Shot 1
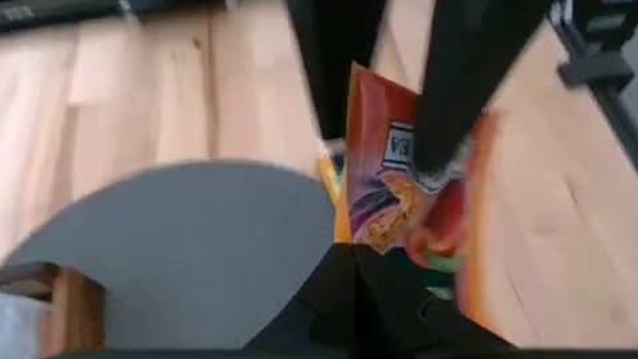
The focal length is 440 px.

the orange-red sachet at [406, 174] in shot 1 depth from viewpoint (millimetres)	119
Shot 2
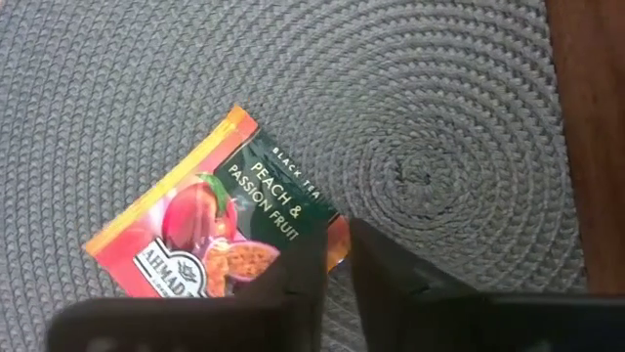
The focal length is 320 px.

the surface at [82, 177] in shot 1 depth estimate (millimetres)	370
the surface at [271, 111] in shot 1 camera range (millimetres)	392
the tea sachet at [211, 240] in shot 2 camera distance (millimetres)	111
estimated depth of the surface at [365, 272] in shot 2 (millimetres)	86
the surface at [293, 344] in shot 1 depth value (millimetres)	59
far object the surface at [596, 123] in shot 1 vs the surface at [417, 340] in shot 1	surface at [596, 123] in shot 1
